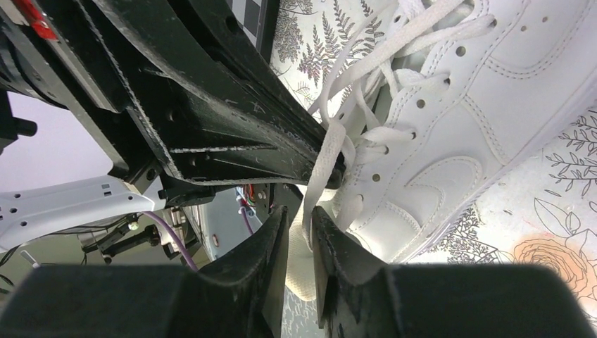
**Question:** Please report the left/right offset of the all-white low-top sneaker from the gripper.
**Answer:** right 7.6 cm

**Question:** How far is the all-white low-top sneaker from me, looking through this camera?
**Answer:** 13.0 cm

